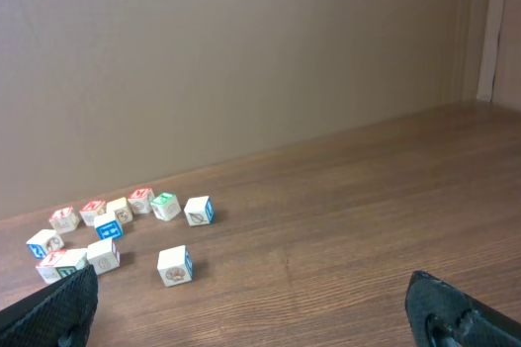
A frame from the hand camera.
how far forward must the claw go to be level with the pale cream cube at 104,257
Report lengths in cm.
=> 24.1
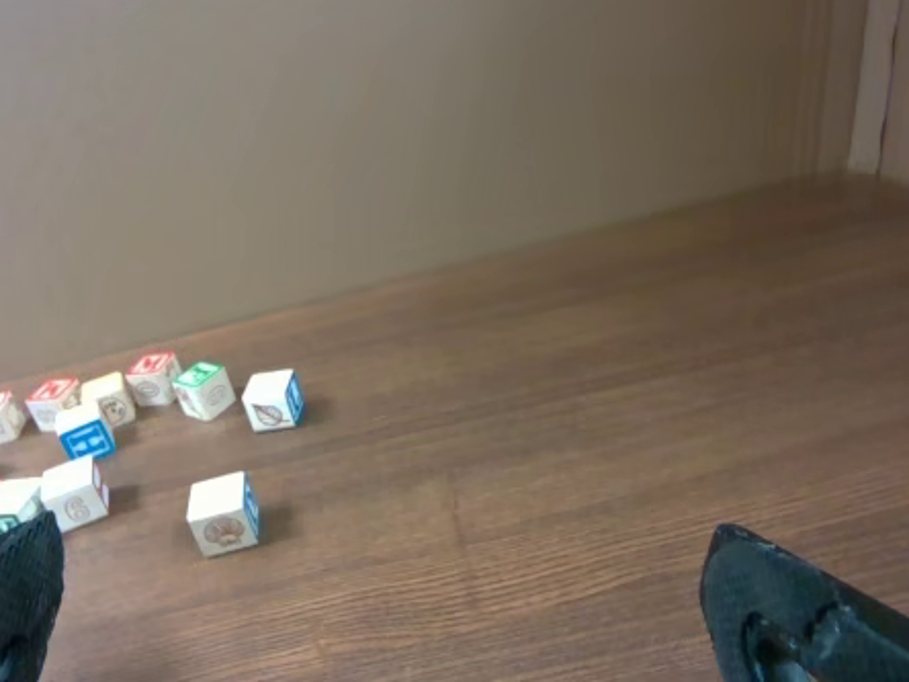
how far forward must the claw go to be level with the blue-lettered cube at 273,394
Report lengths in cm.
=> 30.9
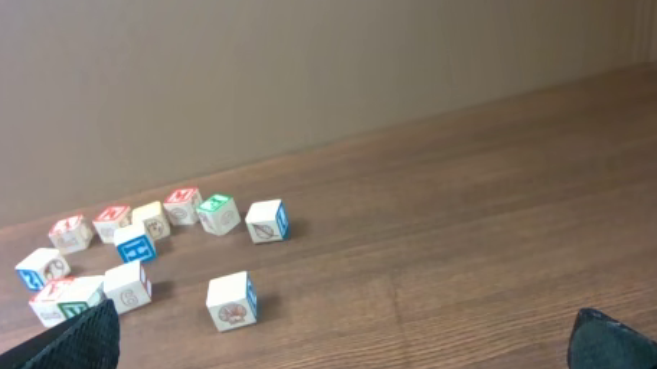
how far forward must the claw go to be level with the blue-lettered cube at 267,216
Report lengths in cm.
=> 30.9
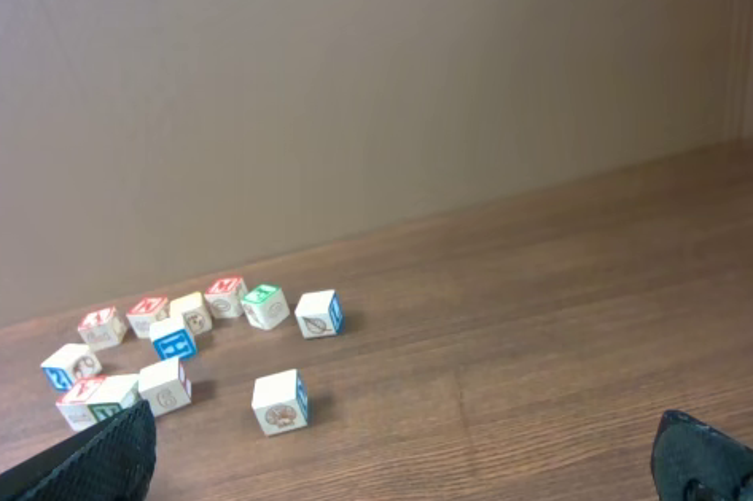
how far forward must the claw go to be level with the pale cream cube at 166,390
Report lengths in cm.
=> 24.1
